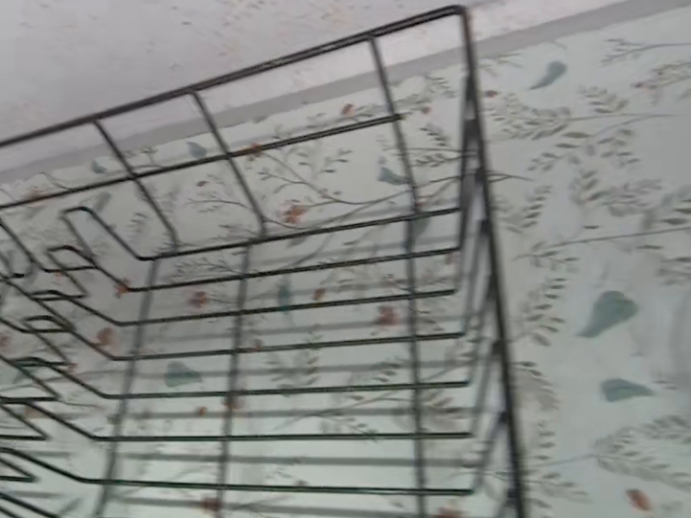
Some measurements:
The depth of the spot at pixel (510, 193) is 16.7in.
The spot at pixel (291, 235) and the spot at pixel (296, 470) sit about 6.1in from each other.
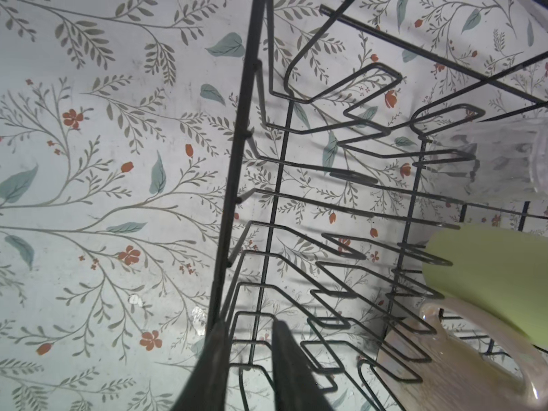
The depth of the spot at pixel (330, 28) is 8.7in.
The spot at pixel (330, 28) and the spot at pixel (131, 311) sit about 11.8in from each other.
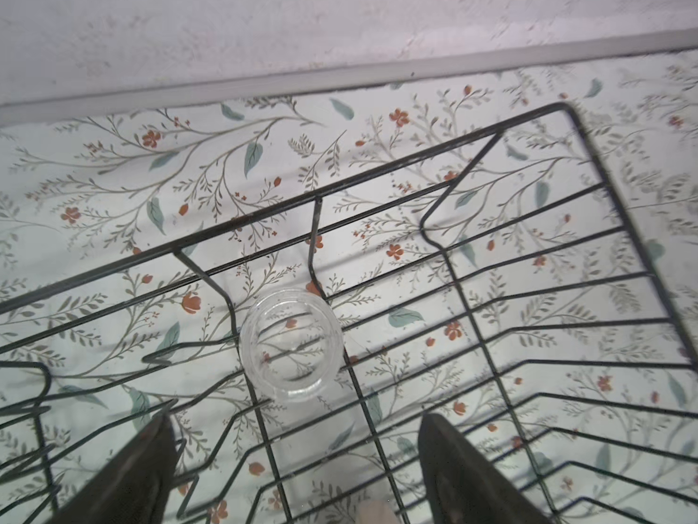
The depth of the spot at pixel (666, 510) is 12.5in.
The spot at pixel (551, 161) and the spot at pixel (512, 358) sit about 7.4in from each other.
